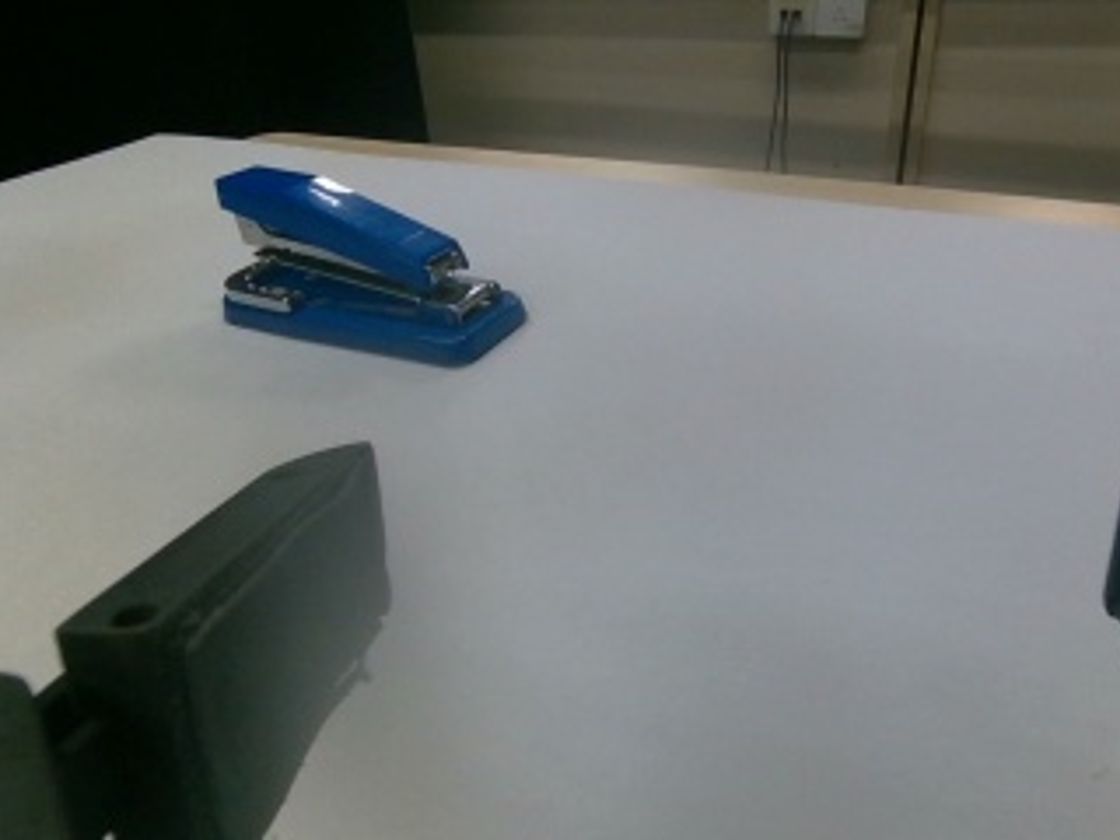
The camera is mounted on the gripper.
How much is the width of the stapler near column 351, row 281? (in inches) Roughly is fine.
Approx. 2 in.
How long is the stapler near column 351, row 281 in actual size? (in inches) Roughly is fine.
Approx. 5 in.
